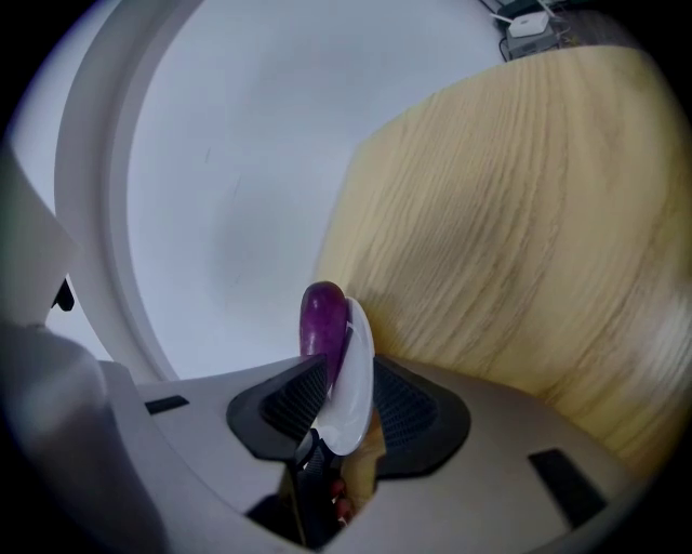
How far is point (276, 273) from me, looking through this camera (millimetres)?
432
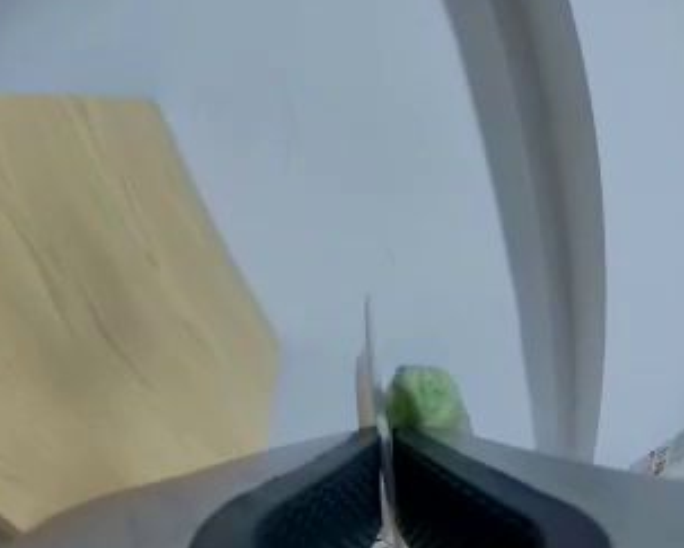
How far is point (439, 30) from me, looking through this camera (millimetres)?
589
